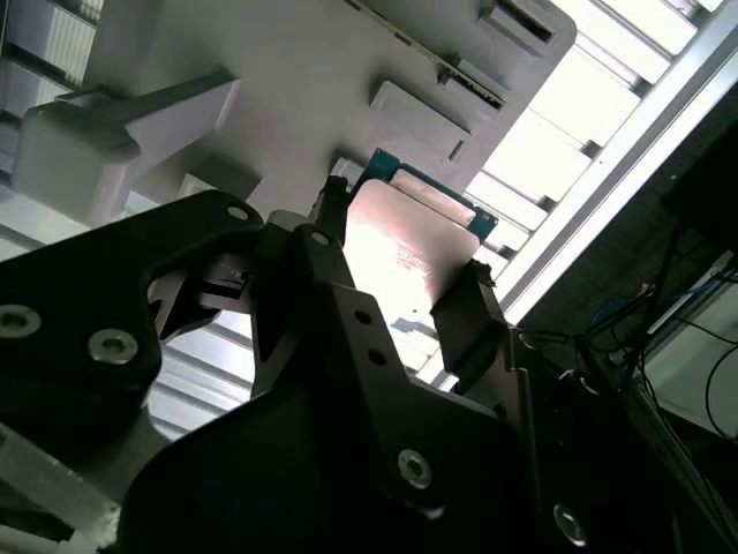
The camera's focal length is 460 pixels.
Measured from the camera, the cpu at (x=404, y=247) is 5.8 inches away.
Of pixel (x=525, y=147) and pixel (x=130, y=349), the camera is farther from pixel (x=525, y=147).
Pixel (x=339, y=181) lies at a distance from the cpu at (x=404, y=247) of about 1.1 inches.
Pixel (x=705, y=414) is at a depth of 51.1 inches.
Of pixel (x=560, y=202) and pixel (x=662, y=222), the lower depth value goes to pixel (x=560, y=202).
